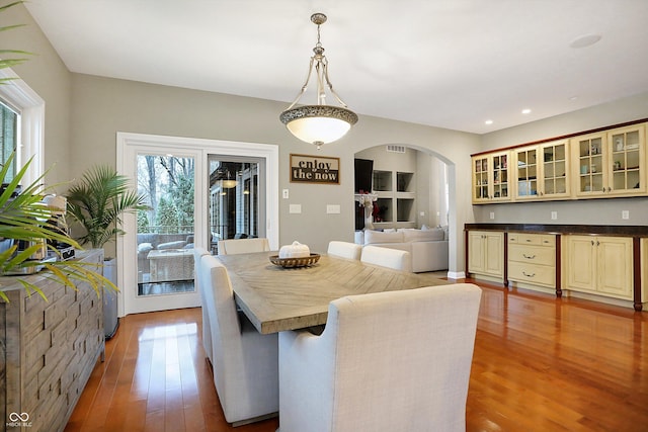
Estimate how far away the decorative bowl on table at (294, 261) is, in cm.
223.0
